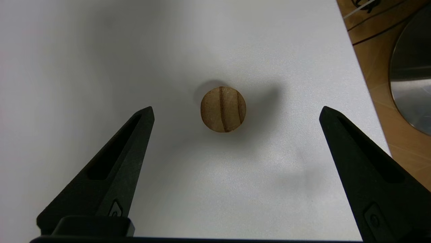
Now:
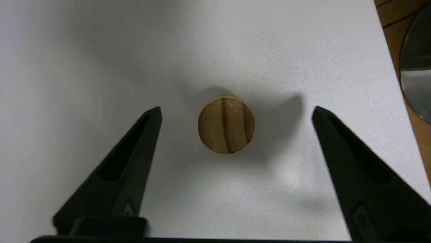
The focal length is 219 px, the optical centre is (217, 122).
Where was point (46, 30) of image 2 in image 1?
[75, 32]
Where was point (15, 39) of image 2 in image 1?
[49, 39]
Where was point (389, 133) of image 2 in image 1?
[358, 119]
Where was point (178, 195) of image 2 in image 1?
[181, 174]
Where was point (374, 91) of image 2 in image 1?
[345, 84]
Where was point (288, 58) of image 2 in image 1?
[273, 57]
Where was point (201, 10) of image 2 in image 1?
[203, 18]
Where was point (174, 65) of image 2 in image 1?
[180, 61]
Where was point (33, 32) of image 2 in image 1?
[63, 34]
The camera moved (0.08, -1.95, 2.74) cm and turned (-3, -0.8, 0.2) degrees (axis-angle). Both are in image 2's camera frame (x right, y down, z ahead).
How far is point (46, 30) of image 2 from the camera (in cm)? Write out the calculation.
Match in image 1: (75, 32)
Lens distortion: small
With the camera's turn undone = (75, 32) rotated by (3, 0.8, -0.2) degrees = (76, 20)
Disparity in x = 76 − 46 = 30 px
Pixels from centre = 76 − 217 = -141 px
Depth = (focal length × move right − pixels from centre × move ahead) / disparity = (219 × 0.08 − (-141) × 2.74) / 30 = (17.52 − (-386.34)) / 30 = 403.86 / 30 = 13.5 cm
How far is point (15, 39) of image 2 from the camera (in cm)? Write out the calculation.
Match in image 1: (49, 39)
Lens distortion: small
With the camera's turn undone = (49, 39) rotated by (3, 0.8, -0.2) degrees = (50, 27)
Disparity in x = 50 − 15 = 35 px
Pixels from centre = 50 − 217 = -167 px
Depth = (focal length × move right − pixels from centre × move ahead) / disparity = (219 × 0.08 − (-167) × 2.74) / 35 = (17.52 − (-457.58)) / 35 = 475.1 / 35 = 13.6 cm
